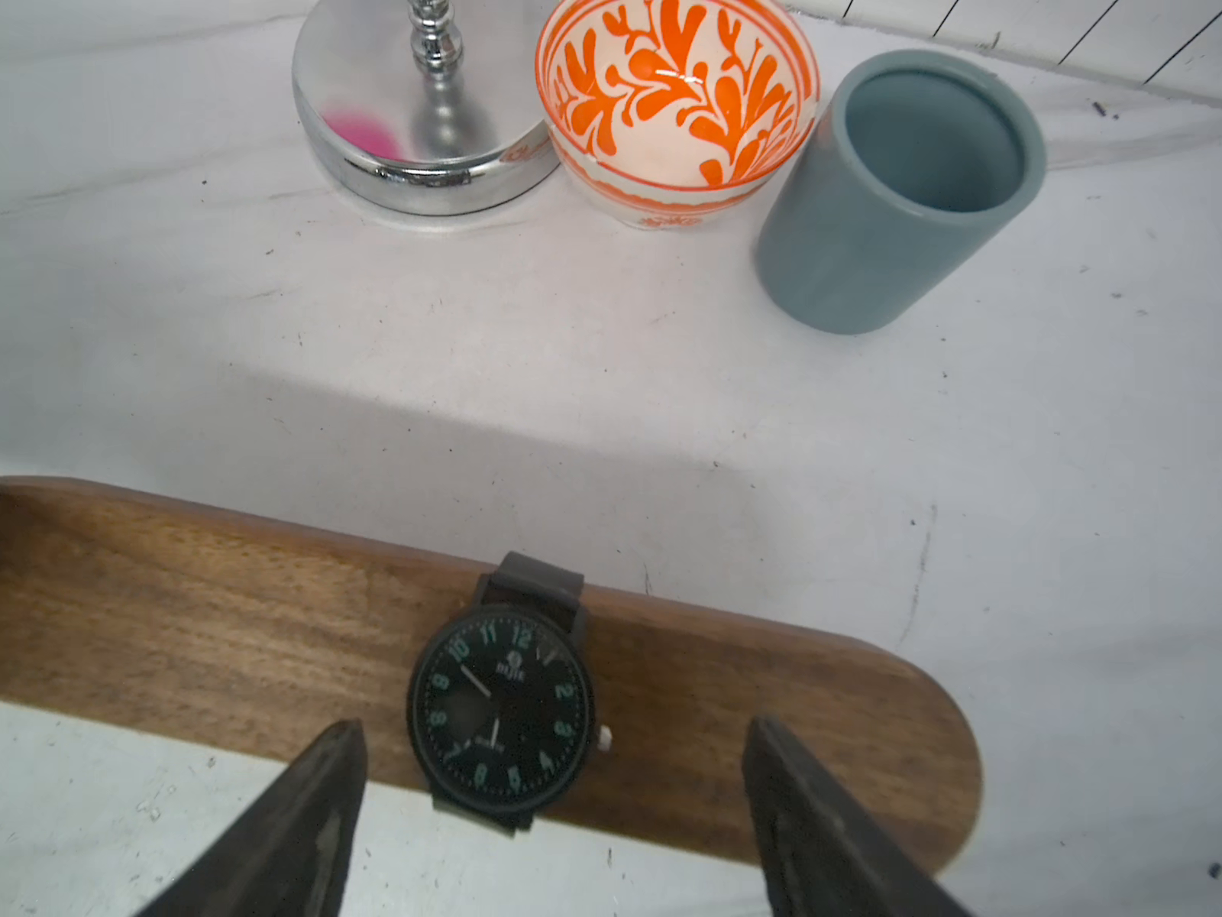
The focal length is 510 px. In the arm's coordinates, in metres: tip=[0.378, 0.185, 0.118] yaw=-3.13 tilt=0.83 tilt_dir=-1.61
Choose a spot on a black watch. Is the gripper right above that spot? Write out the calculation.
Black watch: pixel (500, 706)
Where the gripper would land: (549, 740)
Offset right in the picture ≈ -0.011 m
Offset up in the picture ≈ 0.006 m
Picture right, in the arm's axes = (cos(yaw), sin(yaw)) = (cos(-3.13), sin(-3.13)) = (-1.000, -0.012)
Picture up, in the arm's axes = (-sin(yaw), cos(yaw)) = (0.012, -1.000)
Move = offset right × picture right + offset up × picture up = -0.011 × (-1.000, -0.012) + 0.006 × (0.012, -1.000) = (0.011, -0.006) m
New position = tip + move = (0.378, 0.185) + (0.011, -0.006) = (0.389, 0.179) m
Length of the move = √(0.011² + (-0.006)²) = 0.013 m
Lined up (within 0.02 m)? 0.013 < 0.02, so yes
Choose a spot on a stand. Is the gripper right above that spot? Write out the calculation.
Stand: pixel (156, 627)
Where the gripper would land: (549, 740)
Offset right in the picture ≈ -0.093 m
Offset up in the picture ≈ 0.021 m
Picture right, in the arm's axes = (cos(yaw), sin(yaw)) = (cos(-3.13), sin(-3.13)) = (-1.000, -0.012)
Picture up, in the arm's axes = (-sin(yaw), cos(yaw)) = (0.012, -1.000)
Move = offset right × picture right + offset up × picture up = -0.093 × (-1.000, -0.012) + 0.021 × (0.012, -1.000) = (0.093, -0.020) m
New position = tip + move = (0.378, 0.185) + (0.093, -0.020) = (0.471, 0.165) m
Length of the move = √(0.093² + (-0.020)²) = 0.095 m
Lined up (within 0.02 m)? 0.095 ≥ 0.02, so no
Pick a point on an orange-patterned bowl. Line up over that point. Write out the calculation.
Orange-patterned bowl: pixel (677, 104)
Where the gripper would land: (549, 740)
Offset right in the picture ≈ 0.064 m
Offset up in the picture ≈ 0.255 m
Picture right, in the arm's axes = (cos(yaw), sin(yaw)) = (cos(-3.13), sin(-3.13)) = (-1.000, -0.012)
Picture up, in the arm's axes = (-sin(yaw), cos(yaw)) = (0.012, -1.000)
Move = offset right × picture right + offset up × picture up = 0.064 × (-1.000, -0.012) + 0.255 × (0.012, -1.000) = (-0.061, -0.256) m
New position = tip + move = (0.378, 0.185) + (-0.061, -0.256) = (0.317, -0.071) m
Length of the move = √((-0.061)² + (-0.256)²) = 0.263 m
Lined up already (within 0.02 m)? 0.263 ≥ 0.02, so no
